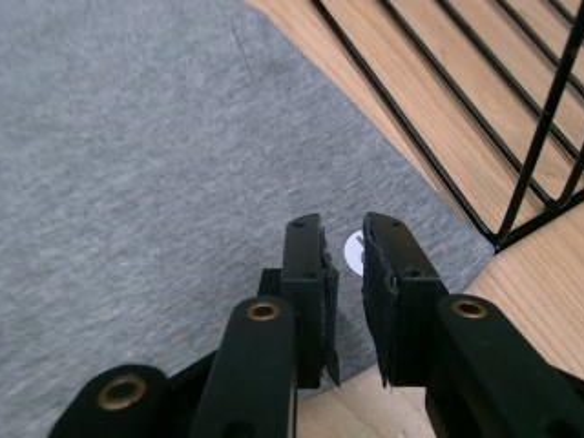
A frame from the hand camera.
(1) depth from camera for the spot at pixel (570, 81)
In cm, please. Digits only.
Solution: 18.6
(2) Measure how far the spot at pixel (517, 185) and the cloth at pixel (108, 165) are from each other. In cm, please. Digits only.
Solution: 15.0
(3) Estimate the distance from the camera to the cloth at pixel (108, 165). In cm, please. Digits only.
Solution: 13.7
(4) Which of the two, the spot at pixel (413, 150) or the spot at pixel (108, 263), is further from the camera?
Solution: spot at pixel (413, 150)
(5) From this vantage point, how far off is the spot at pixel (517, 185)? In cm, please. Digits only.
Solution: 14.9
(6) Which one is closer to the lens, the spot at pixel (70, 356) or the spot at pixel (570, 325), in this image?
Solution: spot at pixel (70, 356)
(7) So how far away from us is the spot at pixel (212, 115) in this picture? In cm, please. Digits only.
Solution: 14.9
